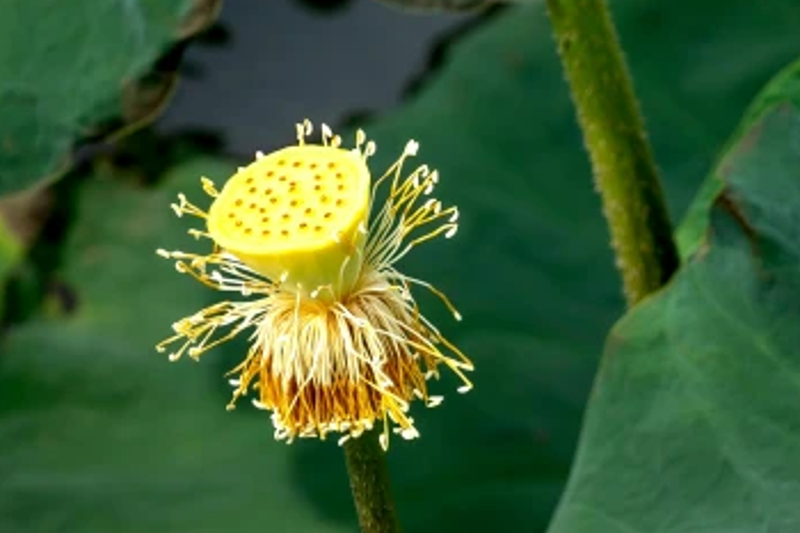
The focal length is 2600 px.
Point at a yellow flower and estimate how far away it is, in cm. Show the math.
Location: (321, 287)
Edge pixels: (296, 129), (360, 433)
Apparent span = √((360 - 296)² + (433 - 129)²) = 311 px
Physical span ≈ 6.1 cm
Depth = focal length × physical span / apparent span = 2600 × 6.1 / 311 = 51.0 cm
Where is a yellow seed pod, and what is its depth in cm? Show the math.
Location: (298, 218)
Edge pixels: (209, 223), (369, 213)
Apparent span = √((369 - 209)² + (223 - 213)²) = 160 px
Physical span ≈ 3.1 cm
Depth = focal length × physical span / apparent span = 2600 × 3.1 / 160 = 50.4 cm
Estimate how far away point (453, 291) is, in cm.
82.0
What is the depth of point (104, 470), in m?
0.82
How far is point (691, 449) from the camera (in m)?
0.62
